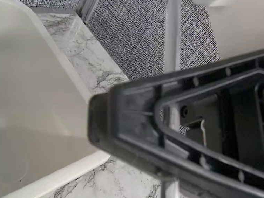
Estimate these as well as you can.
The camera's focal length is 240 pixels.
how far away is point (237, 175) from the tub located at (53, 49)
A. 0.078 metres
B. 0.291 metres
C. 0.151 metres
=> B
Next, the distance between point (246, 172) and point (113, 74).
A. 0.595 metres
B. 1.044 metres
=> A
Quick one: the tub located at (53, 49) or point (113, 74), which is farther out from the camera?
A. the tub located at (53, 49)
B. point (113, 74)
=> B
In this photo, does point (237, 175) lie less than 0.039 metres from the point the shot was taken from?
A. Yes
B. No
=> B
